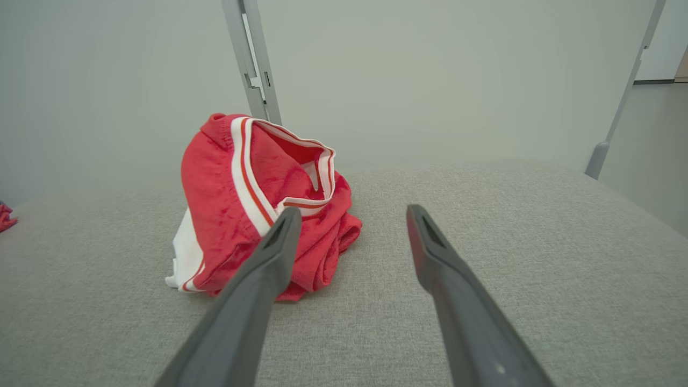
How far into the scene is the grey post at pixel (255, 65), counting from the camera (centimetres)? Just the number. 66.5
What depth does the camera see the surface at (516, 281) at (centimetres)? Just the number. 22.5
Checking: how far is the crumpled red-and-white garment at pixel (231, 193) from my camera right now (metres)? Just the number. 0.186
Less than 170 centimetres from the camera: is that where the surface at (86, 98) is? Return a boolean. true
